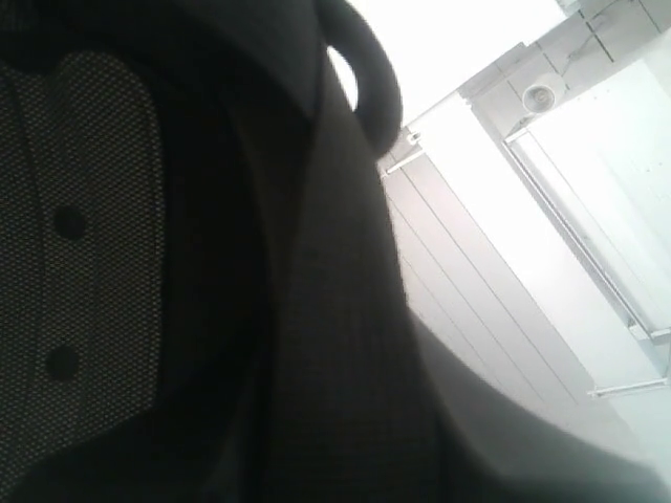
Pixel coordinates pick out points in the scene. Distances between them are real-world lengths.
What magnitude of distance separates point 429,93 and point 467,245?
1779 millimetres

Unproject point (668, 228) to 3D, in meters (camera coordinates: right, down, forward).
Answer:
(1.130, 0.004, 1.761)

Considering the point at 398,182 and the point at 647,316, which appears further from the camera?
the point at 398,182

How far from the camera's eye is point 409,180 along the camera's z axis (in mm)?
3915

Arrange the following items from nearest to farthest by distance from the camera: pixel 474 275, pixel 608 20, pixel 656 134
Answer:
pixel 656 134
pixel 608 20
pixel 474 275

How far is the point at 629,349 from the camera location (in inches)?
87.16

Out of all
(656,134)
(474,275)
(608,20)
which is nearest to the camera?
(656,134)

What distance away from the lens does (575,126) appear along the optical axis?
1.799 meters

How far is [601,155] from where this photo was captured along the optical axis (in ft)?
5.878

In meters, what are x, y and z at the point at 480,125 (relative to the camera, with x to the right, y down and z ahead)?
(0.666, -0.465, 2.345)

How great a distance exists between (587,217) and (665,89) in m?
0.557

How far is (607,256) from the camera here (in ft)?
6.501

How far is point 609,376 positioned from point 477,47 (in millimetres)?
1572

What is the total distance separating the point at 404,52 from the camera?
2.203m

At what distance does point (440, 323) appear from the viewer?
13.989ft

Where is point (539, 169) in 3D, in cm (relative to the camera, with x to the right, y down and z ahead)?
(79.0, -22.5, 199.2)

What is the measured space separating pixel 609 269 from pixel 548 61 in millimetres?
1066

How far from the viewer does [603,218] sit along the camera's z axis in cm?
192.2

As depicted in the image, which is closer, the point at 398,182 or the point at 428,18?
the point at 428,18

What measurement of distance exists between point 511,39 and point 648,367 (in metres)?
1.469

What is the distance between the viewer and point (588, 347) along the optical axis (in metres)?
2.367

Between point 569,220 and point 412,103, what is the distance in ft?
2.769
